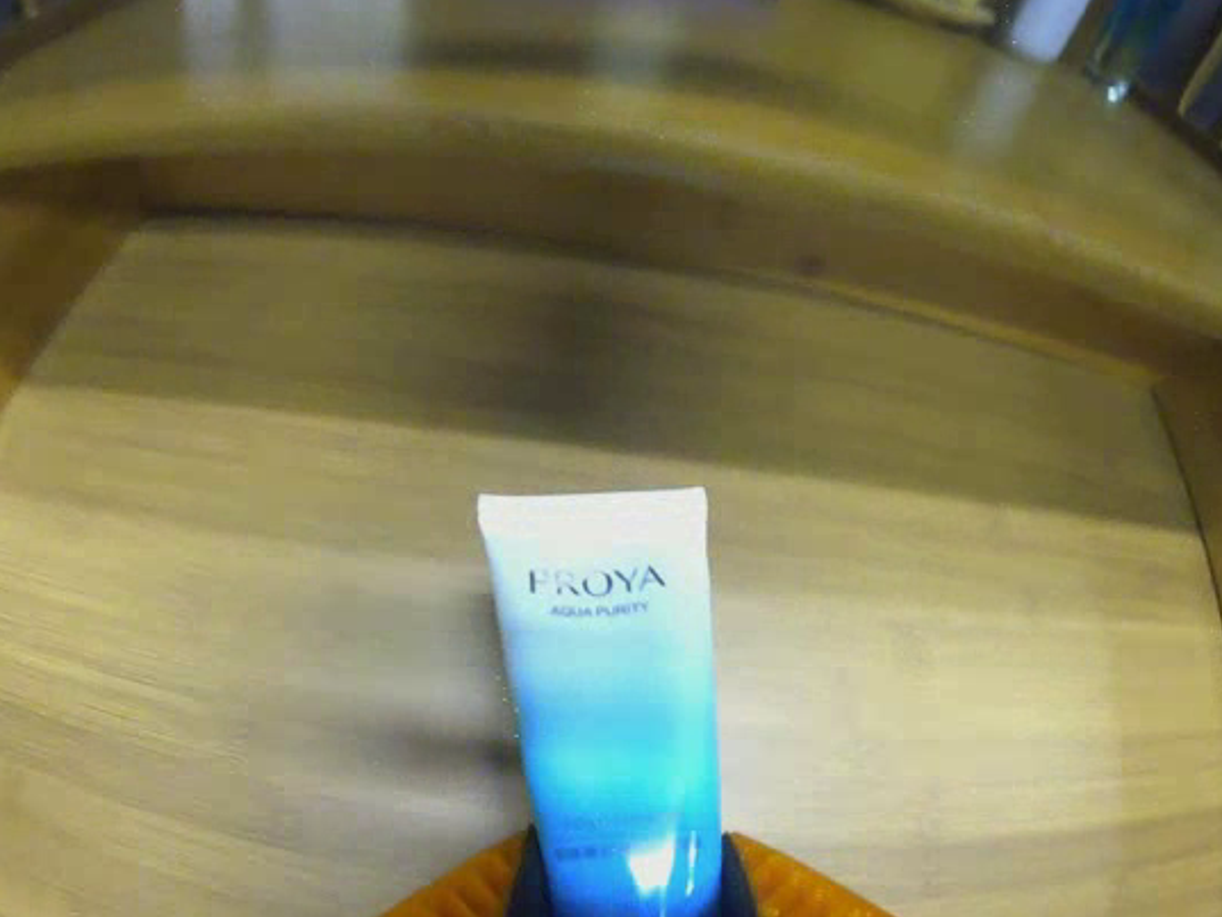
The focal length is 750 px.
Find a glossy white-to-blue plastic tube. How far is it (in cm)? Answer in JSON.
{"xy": [615, 733], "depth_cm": 11.7}
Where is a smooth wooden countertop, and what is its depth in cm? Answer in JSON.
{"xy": [524, 117], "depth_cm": 12.8}
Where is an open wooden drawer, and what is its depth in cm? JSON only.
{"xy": [180, 642], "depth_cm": 17.4}
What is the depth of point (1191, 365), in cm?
24.8
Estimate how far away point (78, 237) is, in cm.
20.0
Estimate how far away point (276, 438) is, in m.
0.206
